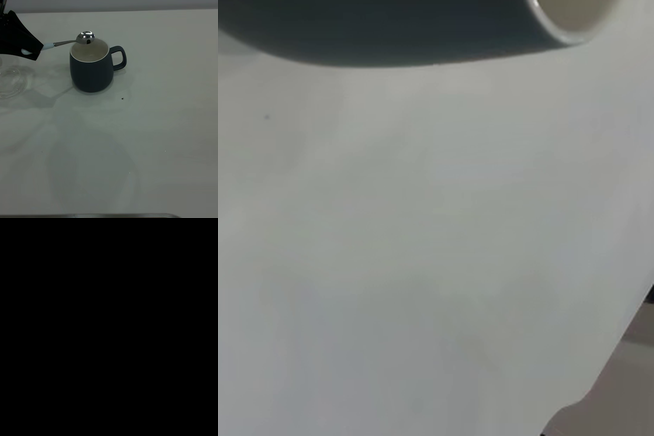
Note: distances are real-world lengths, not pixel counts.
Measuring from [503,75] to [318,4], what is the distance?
190mm

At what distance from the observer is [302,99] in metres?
0.250

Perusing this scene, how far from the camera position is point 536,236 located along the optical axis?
1.337 feet

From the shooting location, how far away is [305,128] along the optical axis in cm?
25.2

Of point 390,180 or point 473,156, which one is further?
point 473,156

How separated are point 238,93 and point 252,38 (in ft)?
0.103

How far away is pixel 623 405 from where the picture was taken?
2.068 m

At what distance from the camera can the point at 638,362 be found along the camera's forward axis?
6.754ft

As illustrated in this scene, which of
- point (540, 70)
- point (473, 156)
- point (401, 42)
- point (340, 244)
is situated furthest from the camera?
point (540, 70)

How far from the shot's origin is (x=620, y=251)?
522 mm

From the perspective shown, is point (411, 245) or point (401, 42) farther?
point (411, 245)

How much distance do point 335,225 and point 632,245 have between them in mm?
312

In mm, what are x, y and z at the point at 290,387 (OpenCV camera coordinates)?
(-44, 52, 260)

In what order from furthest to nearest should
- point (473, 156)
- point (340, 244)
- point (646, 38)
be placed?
point (646, 38)
point (473, 156)
point (340, 244)

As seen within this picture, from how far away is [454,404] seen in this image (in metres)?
0.356

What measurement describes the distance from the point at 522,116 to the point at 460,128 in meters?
0.055

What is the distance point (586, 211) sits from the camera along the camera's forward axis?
46.2 cm

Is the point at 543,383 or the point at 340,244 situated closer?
the point at 340,244

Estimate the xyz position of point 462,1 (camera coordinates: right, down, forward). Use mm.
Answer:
(5, -39, 160)

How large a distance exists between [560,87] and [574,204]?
2.63 inches

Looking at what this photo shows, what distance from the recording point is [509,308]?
1.286ft

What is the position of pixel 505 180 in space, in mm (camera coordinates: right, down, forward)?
(30, -16, 370)

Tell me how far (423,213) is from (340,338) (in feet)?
0.198
